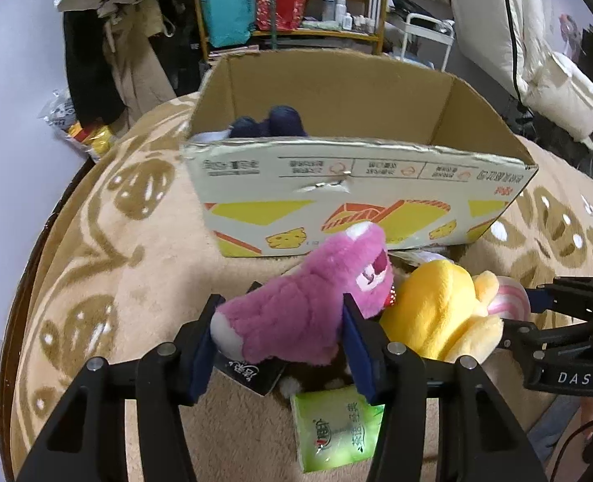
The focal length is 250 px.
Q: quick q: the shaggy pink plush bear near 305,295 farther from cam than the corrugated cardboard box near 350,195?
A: no
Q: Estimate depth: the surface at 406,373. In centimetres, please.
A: About 6.5 centimetres from the camera.
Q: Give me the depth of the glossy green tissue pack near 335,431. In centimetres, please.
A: It's 11.3 centimetres away.
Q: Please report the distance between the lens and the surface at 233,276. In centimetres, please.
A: I'd estimate 19.1 centimetres.
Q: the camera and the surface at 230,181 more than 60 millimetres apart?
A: yes
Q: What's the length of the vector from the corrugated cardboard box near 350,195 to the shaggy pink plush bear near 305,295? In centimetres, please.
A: Estimated: 6.5 centimetres.
